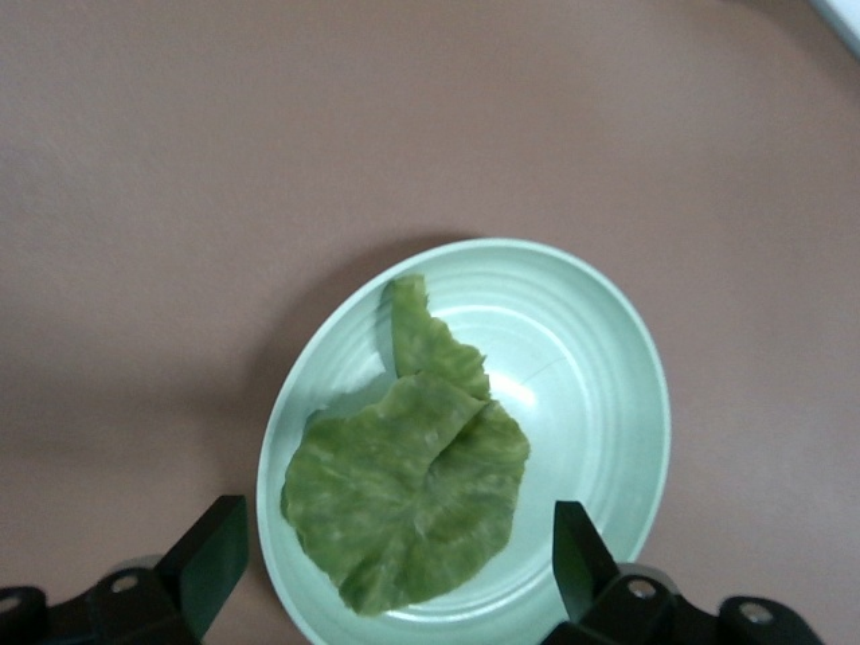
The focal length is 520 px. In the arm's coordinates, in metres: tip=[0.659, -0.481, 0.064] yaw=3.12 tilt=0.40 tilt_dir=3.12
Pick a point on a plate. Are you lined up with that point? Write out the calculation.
Plate: at (574, 370)
Spot straight below the gripper: (359, 471)
Offset right in the image ≈ 0.111 m
Offset up in the image ≈ 0.032 m
Image right, in the arm's axes = (cos(yaw), sin(yaw)) = (cos(3.12), sin(3.12)) = (-1.000, 0.022)
Image up, in the arm's axes = (-sin(yaw), cos(yaw)) = (-0.022, -1.000)
Move = offset right × image right + offset up × image up = 0.111 × (-1.000, 0.022) + 0.032 × (-0.022, -1.000) = (-0.112, -0.030) m
Target = tip + move = (0.659, -0.481) + (-0.112, -0.030) = (0.547, -0.511) m
Length of the move = √((-0.112)² + (-0.030)²) = 0.116 m
Lined up (within 0.02 m)? 0.116 ≥ 0.02, so no
